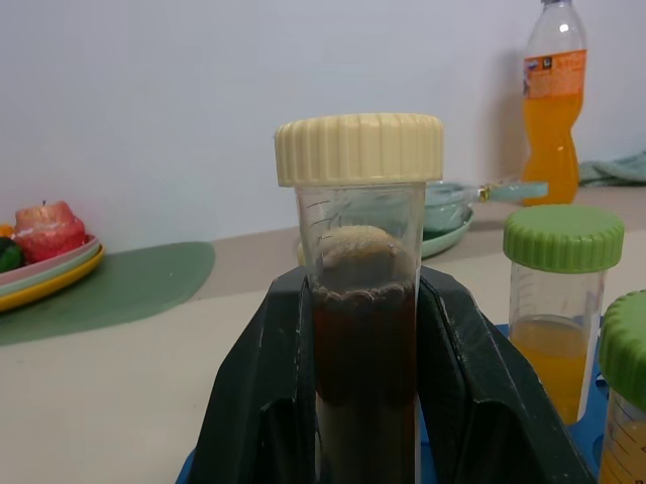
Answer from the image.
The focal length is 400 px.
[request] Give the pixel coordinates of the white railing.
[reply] not in frame
[request] From the camera, how far is the cream cap?
[reply] 66 millimetres
[request] If I'm looking through this camera, how far away is the surface at (x=92, y=222)?
[reply] 537 millimetres
[request] Please estimate how far the surface at (x=261, y=228) lies from the surface at (x=340, y=147).
[reply] 500 millimetres
